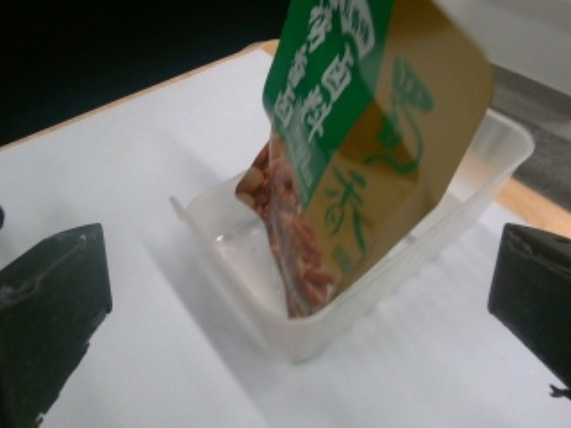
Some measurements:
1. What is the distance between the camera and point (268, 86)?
Around 26.2 centimeters
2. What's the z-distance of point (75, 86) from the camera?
Around 122.3 centimeters
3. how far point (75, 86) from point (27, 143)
Around 95.2 centimeters
